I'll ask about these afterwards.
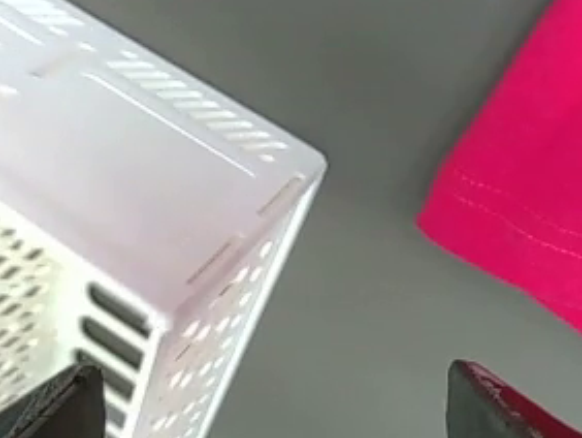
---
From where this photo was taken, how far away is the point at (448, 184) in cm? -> 22.6
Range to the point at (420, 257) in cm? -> 25.6
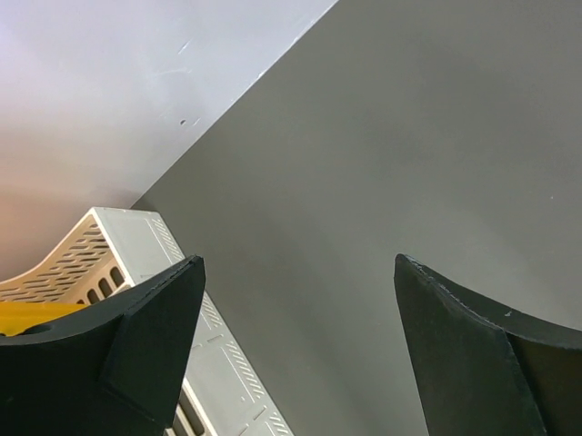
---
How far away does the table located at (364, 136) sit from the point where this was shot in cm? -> 33.5
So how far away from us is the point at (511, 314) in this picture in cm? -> 8.5
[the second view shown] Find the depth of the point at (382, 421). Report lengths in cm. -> 31.5
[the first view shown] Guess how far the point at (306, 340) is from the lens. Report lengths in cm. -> 29.8
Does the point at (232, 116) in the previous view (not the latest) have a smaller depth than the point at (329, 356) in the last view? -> yes
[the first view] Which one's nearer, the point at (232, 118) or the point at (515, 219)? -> point at (515, 219)
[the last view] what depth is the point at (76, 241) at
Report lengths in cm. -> 36.0
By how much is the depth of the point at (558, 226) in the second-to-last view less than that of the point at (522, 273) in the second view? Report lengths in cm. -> 6.9
